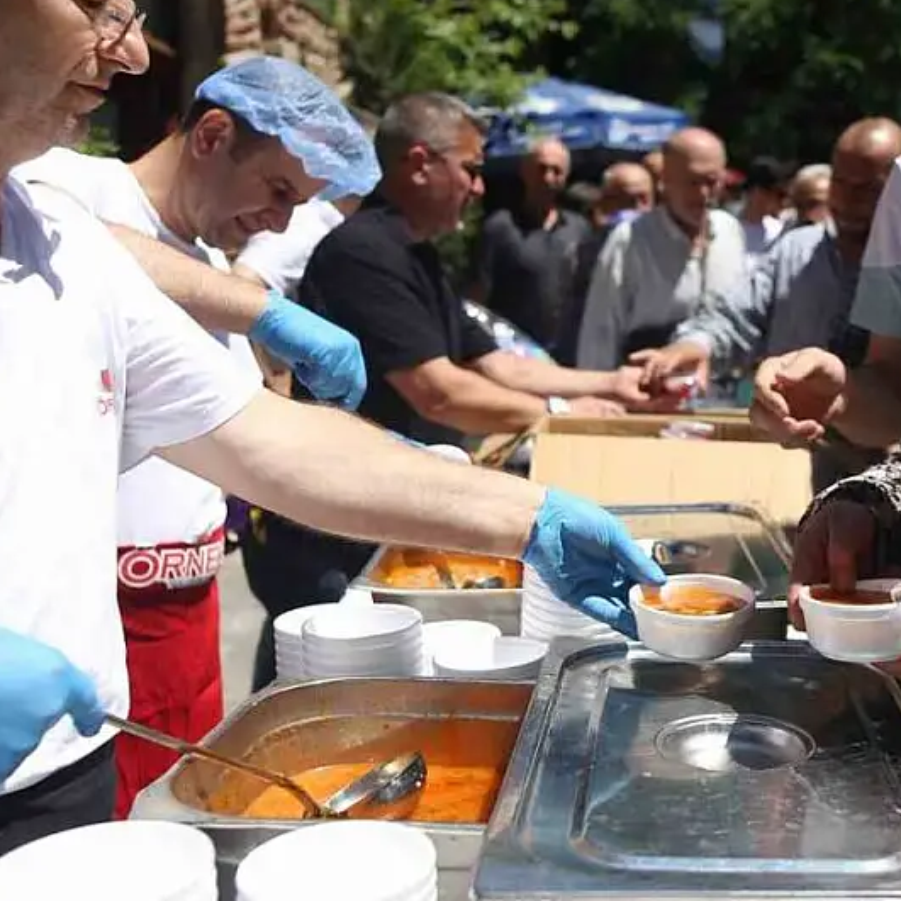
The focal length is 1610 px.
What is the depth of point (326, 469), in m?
1.46
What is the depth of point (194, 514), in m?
1.90
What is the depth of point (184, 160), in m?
2.05
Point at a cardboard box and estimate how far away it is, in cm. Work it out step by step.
Pixel: (672, 465)
Edges: (481, 450), (811, 479)
Size in pixels = √((811 − 481)² + (479 − 450)²) = 331 px
Real size ≈ 46.9 cm
Distance = focal length × real size ÷ size in pixels = 1610 × 46.9 ÷ 331 = 228.1 cm
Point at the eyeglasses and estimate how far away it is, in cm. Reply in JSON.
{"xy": [106, 9], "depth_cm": 120.7}
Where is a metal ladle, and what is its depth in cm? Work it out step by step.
Pixel: (336, 803)
Edges: (107, 720), (413, 796)
Size in pixels = √((413 − 107)² + (796 − 720)²) = 315 px
Real size ≈ 25.3 cm
Distance = focal length × real size ÷ size in pixels = 1610 × 25.3 ÷ 315 = 129.3 cm
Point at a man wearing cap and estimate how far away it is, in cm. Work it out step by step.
Pixel: (201, 216)
Edges: (123, 815), (258, 58)
Size in pixels = √((258 − 123)² + (815 − 58)²) = 769 px
Real size ≈ 94.9 cm
Distance = focal length × real size ÷ size in pixels = 1610 × 94.9 ÷ 769 = 198.7 cm
